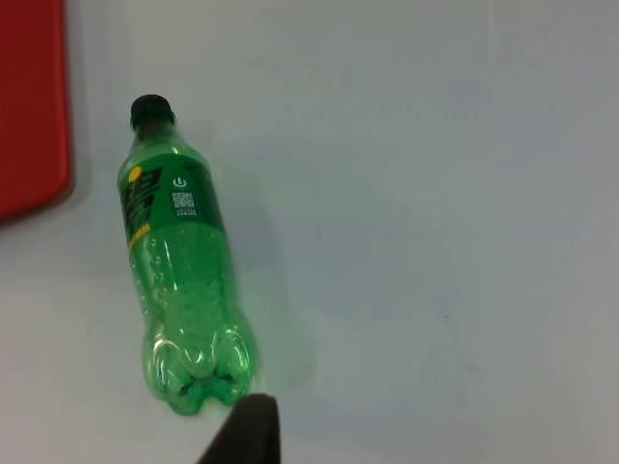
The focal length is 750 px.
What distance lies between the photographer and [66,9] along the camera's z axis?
686 millimetres

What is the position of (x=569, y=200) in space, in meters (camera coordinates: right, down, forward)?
(0.181, -0.022, 0.523)

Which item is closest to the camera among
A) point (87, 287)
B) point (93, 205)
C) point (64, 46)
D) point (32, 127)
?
point (87, 287)

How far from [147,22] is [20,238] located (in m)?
0.252

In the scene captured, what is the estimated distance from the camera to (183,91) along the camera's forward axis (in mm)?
609

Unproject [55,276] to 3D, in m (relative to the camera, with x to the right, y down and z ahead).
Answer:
(-0.166, 0.029, 0.493)

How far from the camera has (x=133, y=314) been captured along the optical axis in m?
0.472

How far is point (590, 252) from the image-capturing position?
1.623 feet

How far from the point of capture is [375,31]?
65.4 cm

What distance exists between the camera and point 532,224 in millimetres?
511

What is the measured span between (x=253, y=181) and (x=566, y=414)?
0.262 metres

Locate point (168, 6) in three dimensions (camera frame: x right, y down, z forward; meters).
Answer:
(-0.127, -0.204, 0.684)

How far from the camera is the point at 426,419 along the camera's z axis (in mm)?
422

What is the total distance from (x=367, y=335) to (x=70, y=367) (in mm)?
180

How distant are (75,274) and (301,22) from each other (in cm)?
30.9

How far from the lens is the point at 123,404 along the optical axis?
0.433 meters

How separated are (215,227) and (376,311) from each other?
0.113 m

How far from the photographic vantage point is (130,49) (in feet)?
2.120

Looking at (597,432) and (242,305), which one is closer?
(597,432)

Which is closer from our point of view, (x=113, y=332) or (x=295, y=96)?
(x=113, y=332)

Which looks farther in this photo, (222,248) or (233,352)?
(222,248)

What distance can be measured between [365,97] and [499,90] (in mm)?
107

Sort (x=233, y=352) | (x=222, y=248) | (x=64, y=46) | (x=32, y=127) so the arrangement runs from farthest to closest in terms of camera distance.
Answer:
(x=64, y=46), (x=32, y=127), (x=222, y=248), (x=233, y=352)
